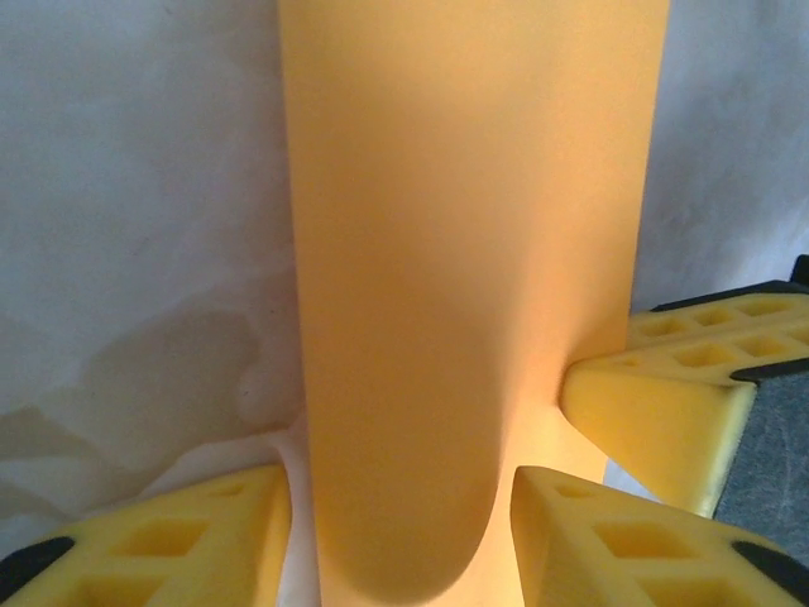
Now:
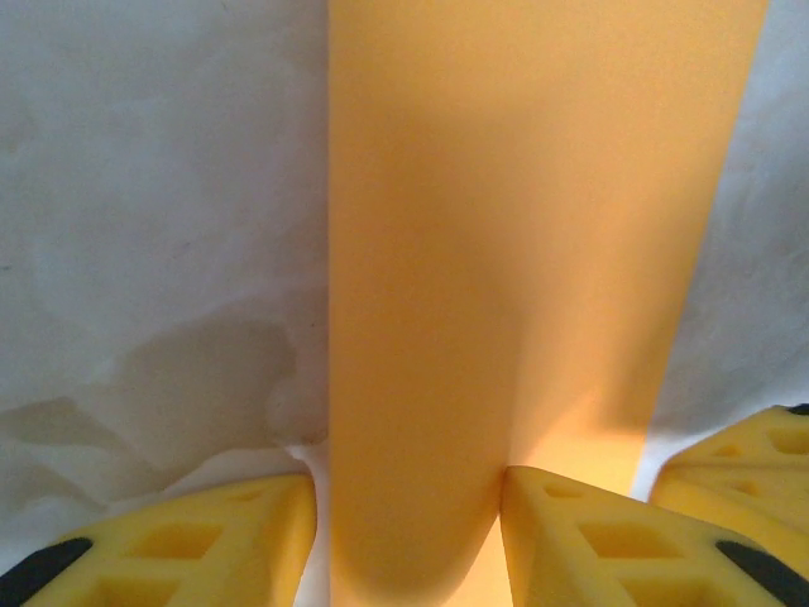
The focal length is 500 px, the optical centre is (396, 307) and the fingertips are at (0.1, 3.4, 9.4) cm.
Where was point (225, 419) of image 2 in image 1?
[195, 413]
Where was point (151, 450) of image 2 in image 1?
[122, 453]
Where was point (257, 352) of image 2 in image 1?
[222, 342]
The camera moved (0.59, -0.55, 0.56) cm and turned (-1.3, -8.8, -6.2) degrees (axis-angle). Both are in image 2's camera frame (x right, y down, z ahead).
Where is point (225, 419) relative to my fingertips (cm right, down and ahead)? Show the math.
In image 1: (195, 413)
Lens distortion: small
With the camera's turn undone = (195, 413) rotated by (1.3, 8.8, 6.2) degrees = (271, 379)
Disparity in x = 271 - 225 = 46 px
Pixels from centre = 271 - 396 = -125 px
Depth = (focal length × move right - pixels from centre × move ahead) / disparity = (500 × 0.59 - (-125) × 0.56) / 46 = (295 - (-70)) / 46 = 365 / 46 = 7.9 cm
Right of the camera = (x - centre x) × depth / focal length = (225 - 396) × 7.9 / 500 = -2.7 cm
Down from the camera = (y - centre y) × depth / focal length = (419 - 307) × 7.9 / 500 = 1.8 cm
Offset = (right, down, depth) - fingertips = (-2.7, 1.8, 7.9) - (0.1, 3.4, 9.4) = (-2.8, -1.6, -1.5) cm
Between the fingers? no
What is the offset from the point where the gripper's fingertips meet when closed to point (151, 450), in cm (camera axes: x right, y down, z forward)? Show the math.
In image 1: (122, 453)
Lens distortion: small
With the camera's turn undone = (122, 453) rotated by (1.3, 8.8, 6.2) degrees = (204, 407)
Disparity in x = 204 - 151 = 53 px
Pixels from centre = 204 - 396 = -192 px
Depth = (focal length × move right - pixels from centre × move ahead) / disparity = (500 × 0.59 - (-192) × 0.56) / 53 = (295 - (-107.52)) / 53 = 402.52 / 53 = 7.6 cm
Right of the camera = (x - centre x) × depth / focal length = (151 - 396) × 7.6 / 500 = -3.7 cm
Down from the camera = (y - centre y) × depth / focal length = (450 - 307) × 7.6 / 500 = 2.2 cm
Offset = (right, down, depth) - fingertips = (-3.7, 2.2, 7.6) - (0.1, 3.4, 9.4) = (-3.8, -1.2, -1.8) cm
Between the fingers? no
